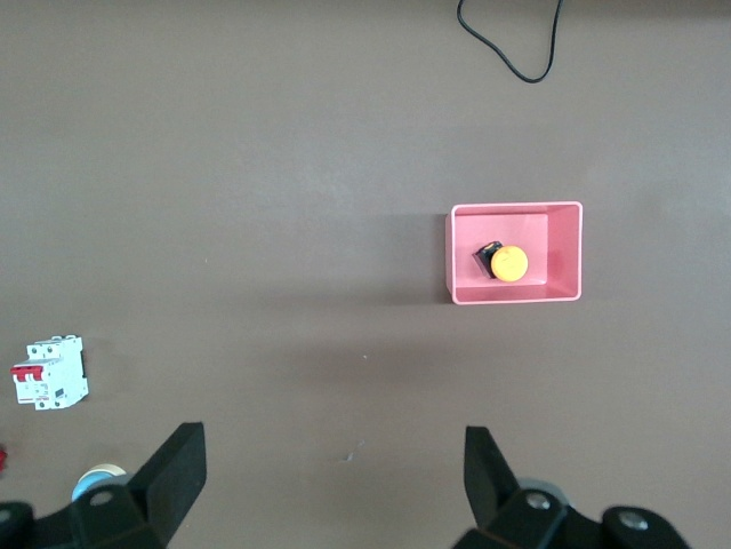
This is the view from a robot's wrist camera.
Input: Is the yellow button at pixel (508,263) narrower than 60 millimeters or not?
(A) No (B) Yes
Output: (B)
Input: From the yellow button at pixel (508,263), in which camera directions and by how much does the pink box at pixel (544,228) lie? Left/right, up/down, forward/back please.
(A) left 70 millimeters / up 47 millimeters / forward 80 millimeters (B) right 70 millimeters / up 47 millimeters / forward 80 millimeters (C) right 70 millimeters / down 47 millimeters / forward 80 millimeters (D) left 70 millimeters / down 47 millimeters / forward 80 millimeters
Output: (B)
